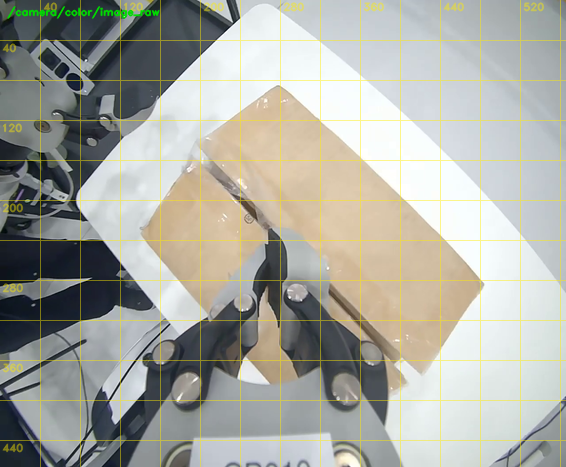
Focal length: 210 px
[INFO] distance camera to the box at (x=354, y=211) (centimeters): 22.6
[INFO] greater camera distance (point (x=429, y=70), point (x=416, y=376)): point (x=429, y=70)
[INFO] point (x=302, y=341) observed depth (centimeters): 7.8
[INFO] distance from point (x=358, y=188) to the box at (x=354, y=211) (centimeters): 2.6
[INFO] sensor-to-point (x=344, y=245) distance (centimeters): 22.4
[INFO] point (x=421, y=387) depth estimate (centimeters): 36.1
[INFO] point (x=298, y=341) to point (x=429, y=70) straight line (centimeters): 147.1
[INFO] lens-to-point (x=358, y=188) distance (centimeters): 22.8
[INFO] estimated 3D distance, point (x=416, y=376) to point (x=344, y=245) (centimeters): 32.7
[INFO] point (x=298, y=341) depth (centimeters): 8.2
